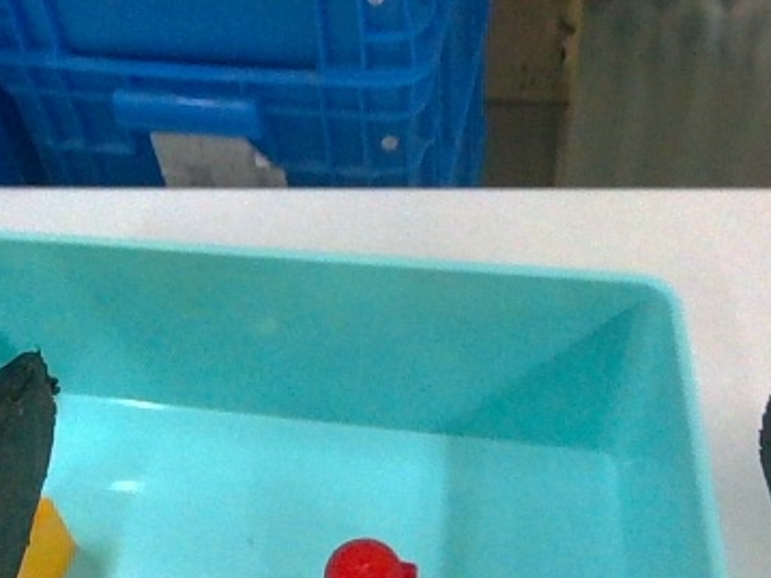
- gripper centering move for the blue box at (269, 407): 40mm left / 212mm down
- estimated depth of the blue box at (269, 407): 394mm
